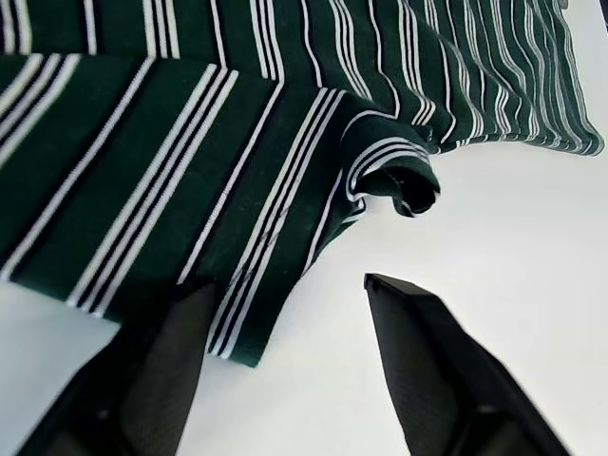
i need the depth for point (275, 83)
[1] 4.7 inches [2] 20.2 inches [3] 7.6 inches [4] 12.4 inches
1
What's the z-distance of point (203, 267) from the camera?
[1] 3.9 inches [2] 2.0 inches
1
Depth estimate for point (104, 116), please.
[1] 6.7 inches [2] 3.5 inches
2
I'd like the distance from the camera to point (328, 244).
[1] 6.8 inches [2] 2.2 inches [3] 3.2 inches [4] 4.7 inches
4
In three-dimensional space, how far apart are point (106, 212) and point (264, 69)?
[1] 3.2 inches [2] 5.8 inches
1
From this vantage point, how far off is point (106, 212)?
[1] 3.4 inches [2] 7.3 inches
1
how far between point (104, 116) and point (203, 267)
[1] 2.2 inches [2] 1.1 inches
1
